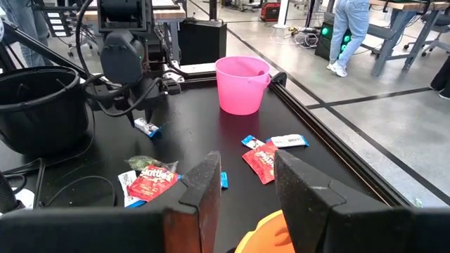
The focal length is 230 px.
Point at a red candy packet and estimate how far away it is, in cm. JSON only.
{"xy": [157, 179], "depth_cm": 39.0}
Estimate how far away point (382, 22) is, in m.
3.10
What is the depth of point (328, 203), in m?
0.06
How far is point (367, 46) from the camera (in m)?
3.41
